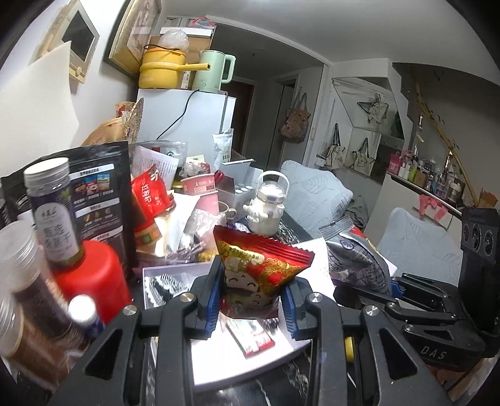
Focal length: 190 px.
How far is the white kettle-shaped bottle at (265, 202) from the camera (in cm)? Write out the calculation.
Real size ~ 9.4 cm
Edge pixels: (254, 198), (284, 209)
Size in the image = sqrt((284 - 254)**2 + (209 - 198)**2) = 32 px
Distance = focal length * real size / size in the image = 190 * 9.4 / 32 = 55.8 cm
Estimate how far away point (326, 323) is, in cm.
6.0
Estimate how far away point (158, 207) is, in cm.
39.9
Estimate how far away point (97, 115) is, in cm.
45.5
